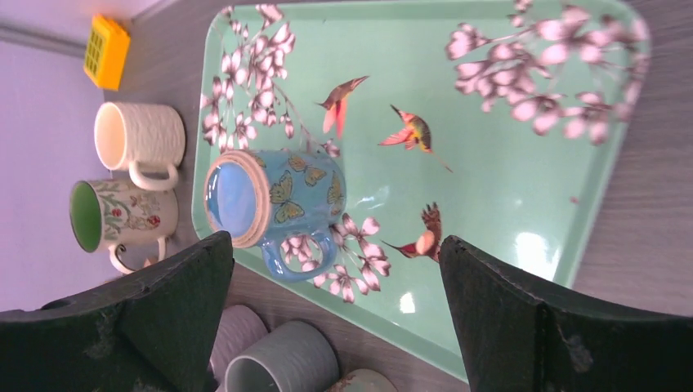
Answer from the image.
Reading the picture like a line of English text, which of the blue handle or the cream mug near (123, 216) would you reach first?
the cream mug
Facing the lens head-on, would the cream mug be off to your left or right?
right
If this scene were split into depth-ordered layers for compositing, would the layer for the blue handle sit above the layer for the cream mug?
yes
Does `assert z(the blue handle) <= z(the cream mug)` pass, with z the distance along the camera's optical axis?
yes
